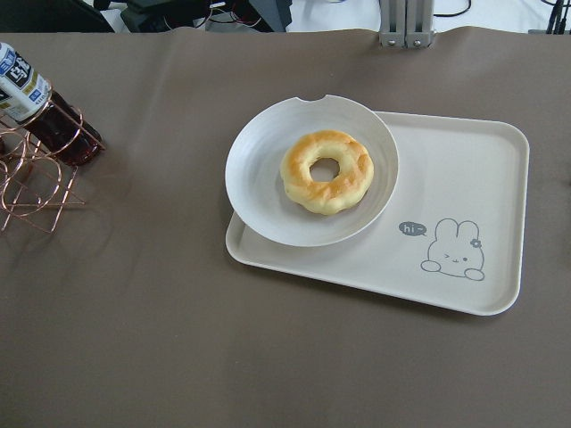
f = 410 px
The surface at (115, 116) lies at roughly 62.6 cm from the camera.
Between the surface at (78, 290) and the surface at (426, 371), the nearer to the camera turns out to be the surface at (426, 371).
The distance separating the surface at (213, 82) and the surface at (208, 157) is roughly 13.1 cm.
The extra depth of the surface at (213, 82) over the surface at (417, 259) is 18.2 cm.
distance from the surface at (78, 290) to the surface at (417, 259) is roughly 40.2 cm
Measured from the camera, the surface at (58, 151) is 54.1 cm away.
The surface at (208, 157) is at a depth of 55.0 cm.
